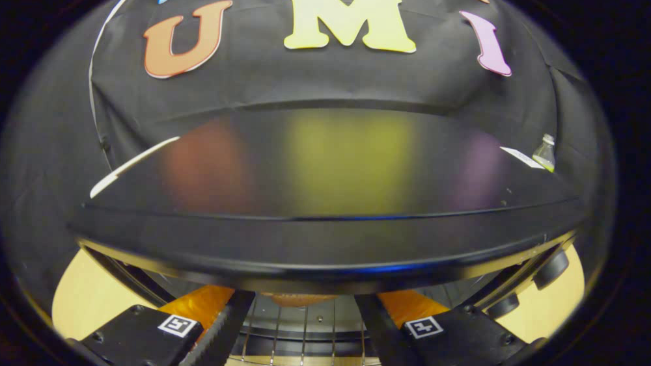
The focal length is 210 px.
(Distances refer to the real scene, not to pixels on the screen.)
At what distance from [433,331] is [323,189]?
0.278ft

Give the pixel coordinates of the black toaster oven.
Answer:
(316,177)

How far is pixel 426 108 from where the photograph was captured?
0.50m

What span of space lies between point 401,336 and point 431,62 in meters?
0.65

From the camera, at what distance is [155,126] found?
0.50 metres

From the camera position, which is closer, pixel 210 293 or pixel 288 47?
pixel 210 293

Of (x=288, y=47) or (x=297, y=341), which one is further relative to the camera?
(x=288, y=47)

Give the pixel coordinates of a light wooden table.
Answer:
(81,294)

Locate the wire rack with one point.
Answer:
(303, 336)

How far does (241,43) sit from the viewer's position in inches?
16.85

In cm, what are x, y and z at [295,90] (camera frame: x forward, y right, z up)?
(49.2, -7.1, 27.1)

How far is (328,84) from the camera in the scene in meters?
0.49

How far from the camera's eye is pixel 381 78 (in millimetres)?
475

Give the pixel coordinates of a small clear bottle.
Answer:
(545, 151)

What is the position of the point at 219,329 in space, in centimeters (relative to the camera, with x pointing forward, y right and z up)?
(6.7, -4.8, -7.8)

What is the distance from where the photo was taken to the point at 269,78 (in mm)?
478

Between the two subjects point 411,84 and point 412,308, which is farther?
point 411,84

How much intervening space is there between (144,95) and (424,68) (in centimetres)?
84.3

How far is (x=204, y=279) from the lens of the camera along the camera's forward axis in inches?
2.25

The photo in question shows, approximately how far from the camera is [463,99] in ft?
1.56

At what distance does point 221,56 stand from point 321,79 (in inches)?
11.60
